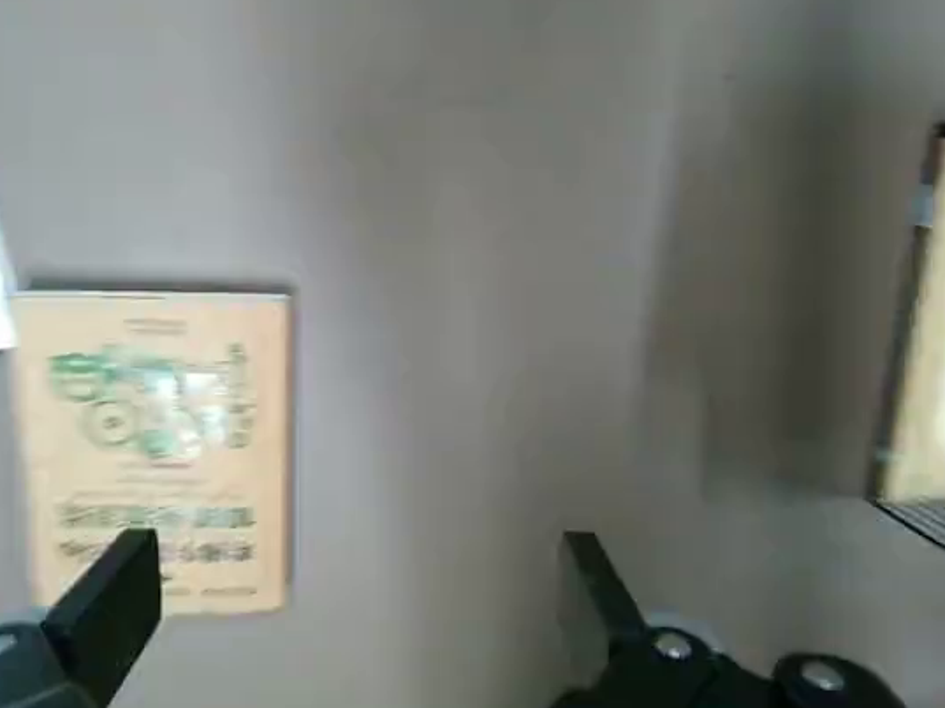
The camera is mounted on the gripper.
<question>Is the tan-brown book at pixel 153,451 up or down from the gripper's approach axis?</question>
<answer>For pointing at the tan-brown book at pixel 153,451, the required vertical shift in the gripper's own frame is down.</answer>
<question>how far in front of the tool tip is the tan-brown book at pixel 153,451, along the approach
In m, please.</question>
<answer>Along the gripper's pointing direction, the tan-brown book at pixel 153,451 lies ahead of the fingertips by 0.291 metres.</answer>
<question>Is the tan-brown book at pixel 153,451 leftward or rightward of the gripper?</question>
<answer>To bring the tool in line with the tan-brown book at pixel 153,451, nudge it left.</answer>
